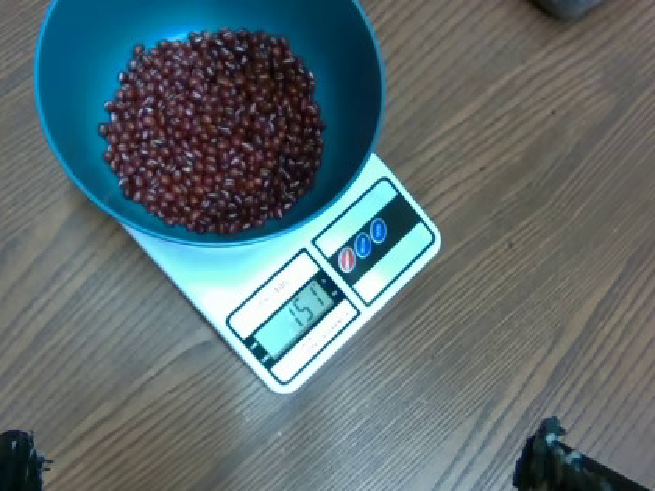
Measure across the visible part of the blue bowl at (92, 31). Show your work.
Physical size ≈ 15.9 cm
Edges: (41, 123), (381, 123)
Size in pixels = 381 − 41 = 340 px
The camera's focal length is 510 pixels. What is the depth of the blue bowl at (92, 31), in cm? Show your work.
Distance from the camera = focal length × physical size ÷ size in pixels = 510 × 15.9 ÷ 340 = 23.9 cm
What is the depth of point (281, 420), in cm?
32.1
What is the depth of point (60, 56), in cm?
24.5
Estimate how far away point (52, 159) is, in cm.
32.7
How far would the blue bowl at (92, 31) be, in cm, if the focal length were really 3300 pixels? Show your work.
Distance from the camera = focal length × physical size ÷ size in pixels = 3300 × 15.9 ÷ 340 = 154.3 cm
